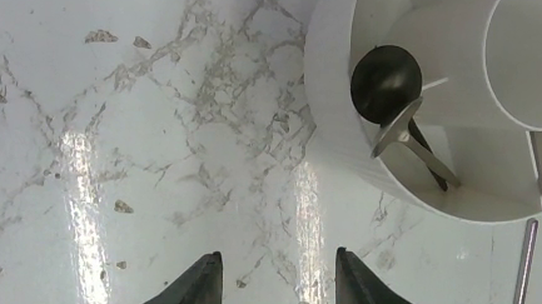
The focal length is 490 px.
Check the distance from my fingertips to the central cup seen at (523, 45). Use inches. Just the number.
6.8
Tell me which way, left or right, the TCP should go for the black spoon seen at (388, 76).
right
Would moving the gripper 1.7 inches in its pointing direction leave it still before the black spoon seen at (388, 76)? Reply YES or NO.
YES.
